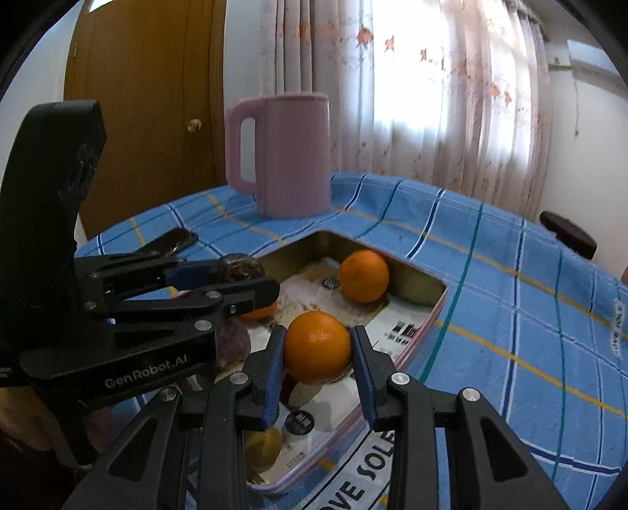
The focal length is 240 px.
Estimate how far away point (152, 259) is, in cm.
13.7
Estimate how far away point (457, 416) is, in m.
0.058
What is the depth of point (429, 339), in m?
0.187
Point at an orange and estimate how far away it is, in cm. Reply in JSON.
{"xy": [317, 347], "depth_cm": 10.0}
